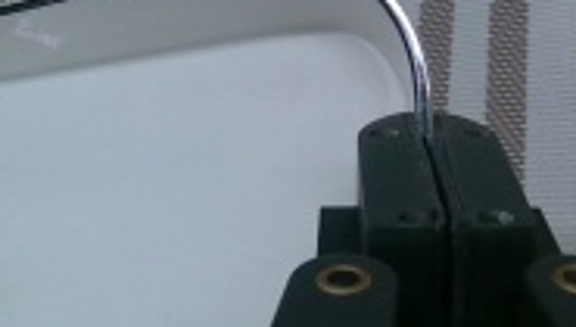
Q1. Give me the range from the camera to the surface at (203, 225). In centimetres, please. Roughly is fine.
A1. 14 centimetres.

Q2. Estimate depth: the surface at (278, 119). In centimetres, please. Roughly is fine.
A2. 13 centimetres.

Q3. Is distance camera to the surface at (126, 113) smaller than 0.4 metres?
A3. Yes.

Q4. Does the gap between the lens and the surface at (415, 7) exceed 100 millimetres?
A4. Yes.

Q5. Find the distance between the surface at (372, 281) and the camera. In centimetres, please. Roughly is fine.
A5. 7 centimetres.

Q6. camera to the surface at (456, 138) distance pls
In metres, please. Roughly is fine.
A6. 0.09 metres.

